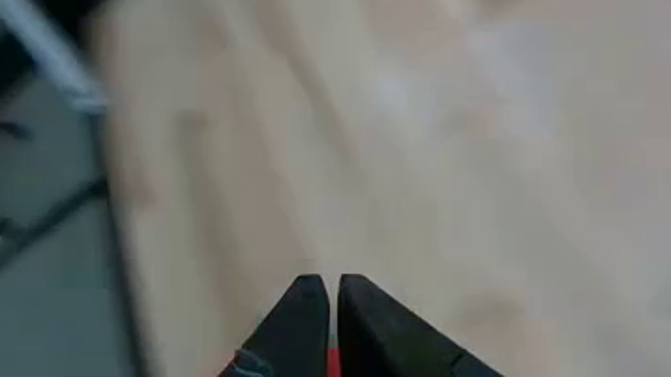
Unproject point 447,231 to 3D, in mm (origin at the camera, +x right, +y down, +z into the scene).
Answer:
(57, 23, 324)

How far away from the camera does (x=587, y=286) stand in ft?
0.927

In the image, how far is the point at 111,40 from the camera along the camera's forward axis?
547mm

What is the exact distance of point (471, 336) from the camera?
0.986 feet

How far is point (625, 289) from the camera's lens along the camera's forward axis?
275mm

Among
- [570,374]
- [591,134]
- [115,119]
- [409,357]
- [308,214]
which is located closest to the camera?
[409,357]

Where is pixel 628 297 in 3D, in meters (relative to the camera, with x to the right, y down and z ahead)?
(0.126, 0.047, 0.273)

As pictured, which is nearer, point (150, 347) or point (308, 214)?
point (308, 214)

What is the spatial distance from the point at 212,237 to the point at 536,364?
219 mm

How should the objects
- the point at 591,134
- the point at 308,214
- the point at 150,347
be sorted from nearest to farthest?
the point at 591,134
the point at 308,214
the point at 150,347

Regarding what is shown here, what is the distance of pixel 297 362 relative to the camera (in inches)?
2.81

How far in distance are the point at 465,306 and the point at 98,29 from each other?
44.3 cm

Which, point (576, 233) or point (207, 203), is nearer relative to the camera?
point (576, 233)

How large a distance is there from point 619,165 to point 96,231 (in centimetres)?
36.9

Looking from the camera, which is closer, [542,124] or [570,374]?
[570,374]

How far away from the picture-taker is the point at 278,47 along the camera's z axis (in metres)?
0.432

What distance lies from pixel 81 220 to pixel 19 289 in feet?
5.869

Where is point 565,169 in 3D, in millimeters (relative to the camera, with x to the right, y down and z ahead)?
(110, -9, 304)

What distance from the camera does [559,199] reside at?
0.301 meters

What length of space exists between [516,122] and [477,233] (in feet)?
0.201

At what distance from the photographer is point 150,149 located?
1.534 feet

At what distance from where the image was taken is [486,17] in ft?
1.158

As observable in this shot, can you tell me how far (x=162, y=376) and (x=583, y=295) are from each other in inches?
10.23
